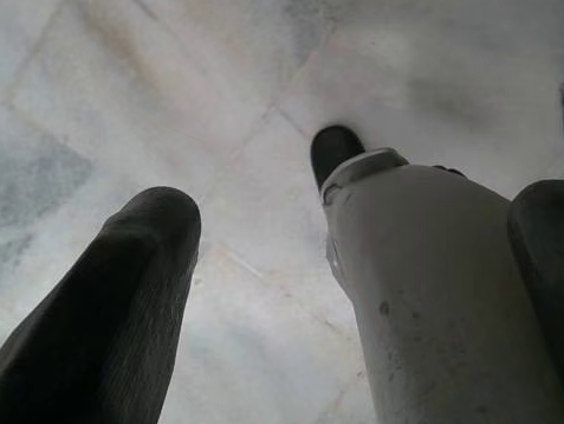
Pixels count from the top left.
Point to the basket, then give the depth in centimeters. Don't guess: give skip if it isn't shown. skip
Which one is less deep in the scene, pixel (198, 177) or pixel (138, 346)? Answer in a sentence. In the depth comparison of pixel (198, 177) and pixel (138, 346), the closer one is pixel (138, 346).
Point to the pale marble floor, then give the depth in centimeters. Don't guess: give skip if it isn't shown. (118, 43), 54.4 cm
